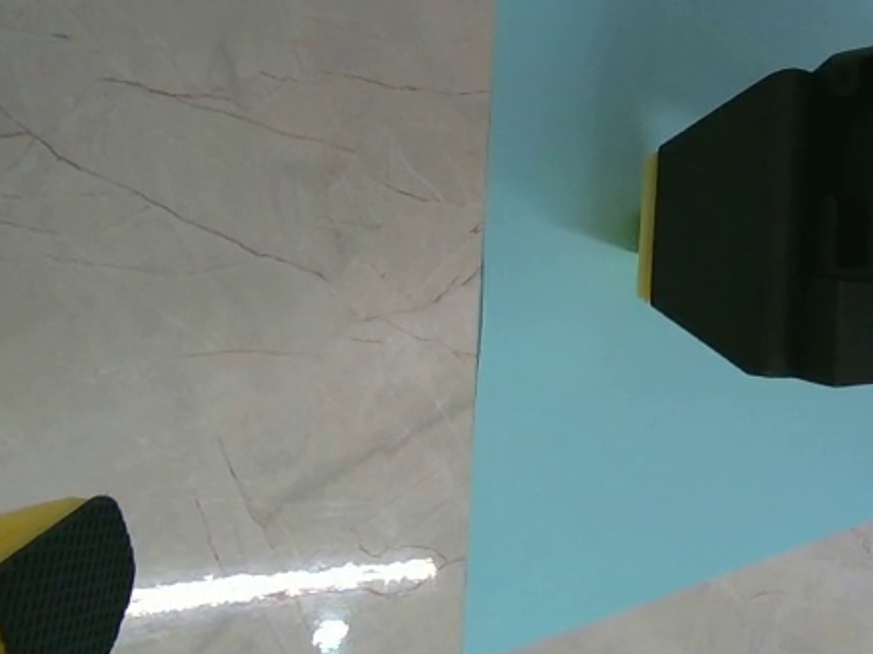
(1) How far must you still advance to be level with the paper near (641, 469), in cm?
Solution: Roughly 10.1 cm.
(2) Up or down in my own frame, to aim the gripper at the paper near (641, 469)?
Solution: Down.
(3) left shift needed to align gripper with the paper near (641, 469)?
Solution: No.
